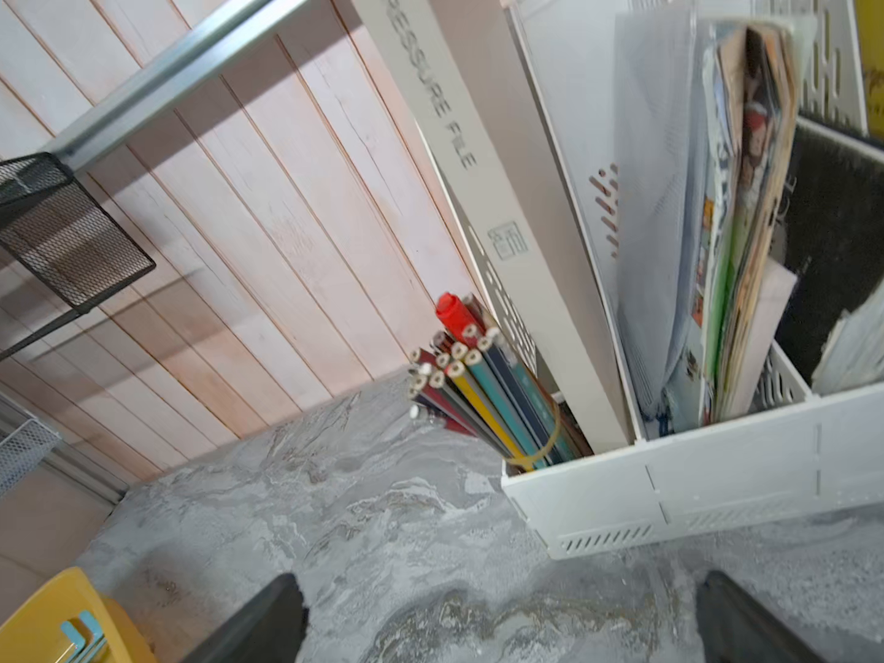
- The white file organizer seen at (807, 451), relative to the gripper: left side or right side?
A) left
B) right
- B)
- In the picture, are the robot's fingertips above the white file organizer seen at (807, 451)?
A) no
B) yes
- A)
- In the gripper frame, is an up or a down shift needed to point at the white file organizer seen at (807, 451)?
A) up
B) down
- B)
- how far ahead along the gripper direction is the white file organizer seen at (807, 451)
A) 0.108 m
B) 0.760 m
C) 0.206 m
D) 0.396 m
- A)
